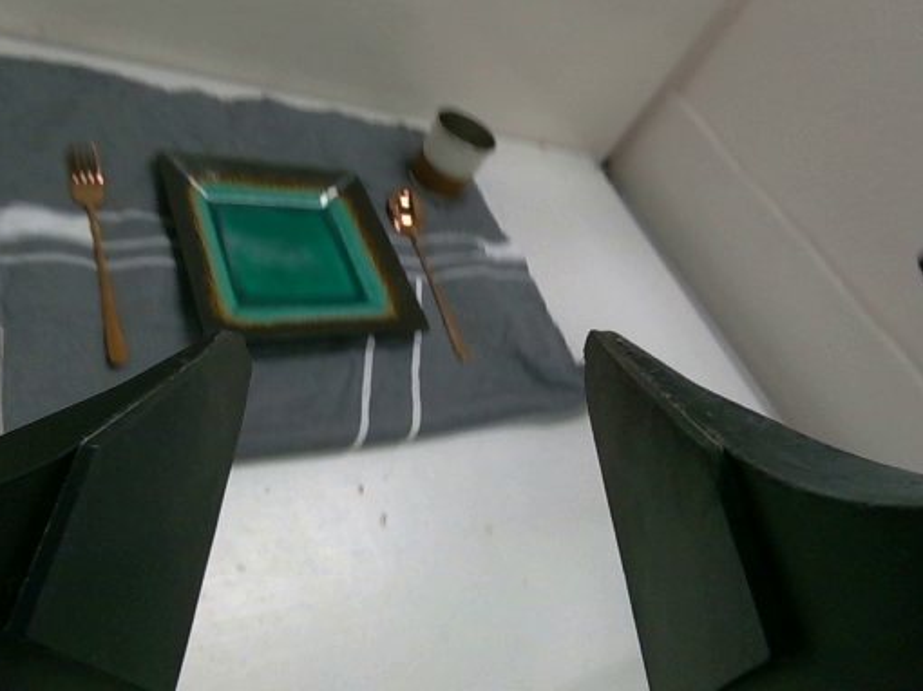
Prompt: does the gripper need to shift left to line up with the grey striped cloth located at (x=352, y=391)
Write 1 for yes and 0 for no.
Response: 1

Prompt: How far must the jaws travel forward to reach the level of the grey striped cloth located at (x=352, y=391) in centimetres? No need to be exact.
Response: Close to 20 centimeters.

